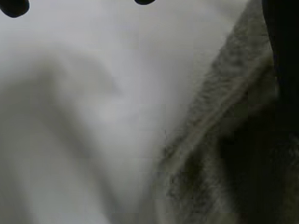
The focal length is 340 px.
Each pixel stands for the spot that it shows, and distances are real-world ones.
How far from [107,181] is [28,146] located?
0.046 metres

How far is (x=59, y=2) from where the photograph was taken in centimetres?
30.0

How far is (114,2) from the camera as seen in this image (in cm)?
31.8

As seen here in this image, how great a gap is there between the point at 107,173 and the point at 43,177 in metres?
0.031

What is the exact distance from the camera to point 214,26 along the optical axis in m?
0.305

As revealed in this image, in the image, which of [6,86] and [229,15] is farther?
[229,15]

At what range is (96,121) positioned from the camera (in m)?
0.194

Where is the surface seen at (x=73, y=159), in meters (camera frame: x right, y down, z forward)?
(-0.039, 0.024, 0.172)

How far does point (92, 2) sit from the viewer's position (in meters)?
0.311

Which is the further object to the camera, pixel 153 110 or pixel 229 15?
pixel 229 15

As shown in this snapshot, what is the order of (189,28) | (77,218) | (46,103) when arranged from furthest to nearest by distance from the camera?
(189,28), (46,103), (77,218)

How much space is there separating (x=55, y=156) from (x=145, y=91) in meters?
0.076

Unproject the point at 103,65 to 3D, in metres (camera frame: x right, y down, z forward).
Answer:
(-0.033, -0.033, 0.235)

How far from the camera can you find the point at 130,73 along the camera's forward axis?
232 mm

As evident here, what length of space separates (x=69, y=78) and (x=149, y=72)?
5.6 cm

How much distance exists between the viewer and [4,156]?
166 millimetres

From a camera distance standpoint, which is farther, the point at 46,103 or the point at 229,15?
the point at 229,15

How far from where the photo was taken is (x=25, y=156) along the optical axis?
16.8 cm

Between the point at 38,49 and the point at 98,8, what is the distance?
0.088 meters

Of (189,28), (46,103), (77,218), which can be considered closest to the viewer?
(77,218)

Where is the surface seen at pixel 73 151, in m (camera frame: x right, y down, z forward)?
(-0.040, 0.020, 0.176)

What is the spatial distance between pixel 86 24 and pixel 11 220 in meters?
0.179

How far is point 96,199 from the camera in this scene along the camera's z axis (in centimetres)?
15.8
